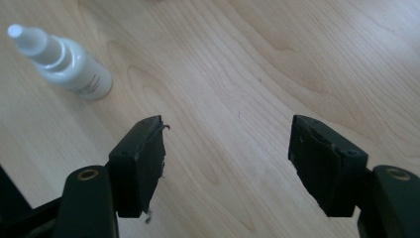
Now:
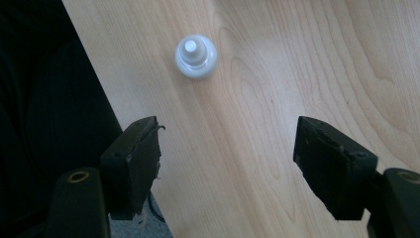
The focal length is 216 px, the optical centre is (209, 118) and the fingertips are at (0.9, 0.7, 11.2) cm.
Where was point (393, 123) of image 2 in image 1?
[312, 88]
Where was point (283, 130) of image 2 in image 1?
[205, 127]
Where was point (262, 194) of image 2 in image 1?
[206, 209]
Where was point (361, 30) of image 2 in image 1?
[244, 13]
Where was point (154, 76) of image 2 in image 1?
[44, 109]
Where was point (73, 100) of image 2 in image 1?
out of view
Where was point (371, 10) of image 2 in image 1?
out of view
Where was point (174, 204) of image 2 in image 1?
out of view
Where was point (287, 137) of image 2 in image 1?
[212, 133]
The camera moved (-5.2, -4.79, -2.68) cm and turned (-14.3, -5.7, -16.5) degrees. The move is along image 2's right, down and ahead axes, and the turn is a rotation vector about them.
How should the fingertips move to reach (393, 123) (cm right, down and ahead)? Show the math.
In image 1: (312, 88)
Lens distortion: small
Without the rotation = (312, 88) rotated by (14.3, 5.7, 16.5) degrees = (359, 66)
Shift in y = 66 − 123 = -57 px
Pixels from centre = 66 − 118 = -52 px
Depth = (focal length × move down − pixels from centre × move ahead) / shift = (216 × (-4.79) − (-52) × (-2.68)) / (-57) = (-1034.64 − 139.36) / (-57) = -1174 / (-57) = 20.6 cm
Right of the camera ≈ 17.8 cm
Down from the camera ≈ 0.5 cm
From the fingertips = (right, down, depth) − fingertips = (17.8, 0.5, 20.6) − (0.9, 0.7, 11.2) = (16.9, -0.2, 9.4) cm
Is that point where the fingertips would close? no
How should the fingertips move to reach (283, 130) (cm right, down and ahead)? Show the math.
In image 1: (205, 127)
Lens distortion: small
Without the rotation = (205, 127) rotated by (14.3, 5.7, 16.5) degrees = (232, 75)
Shift in y = 75 − 130 = -55 px
Pixels from centre = 75 − 118 = -43 px
Depth = (focal length × move down − pixels from centre × move ahead) / shift = (216 × (-4.79) − (-43) × (-2.68)) / (-55) = (-1034.64 − 115.24) / (-55) = -1149.88 / (-55) = 20.9 cm
Right of the camera = (x − centre x) × depth / focal length = (283 − 209) × 20.9 / 216 = 7.2 cm
Down from the camera = (y − centre y) × depth / focal length = (130 − 118) × 20.9 / 216 = 1.2 cm
From the fingertips = (right, down, depth) − fingertips = (7.2, 1.2, 20.9) − (0.9, 0.7, 11.2) = (6.3, 0.5, 9.7) cm
Is that point where the fingertips would close? no
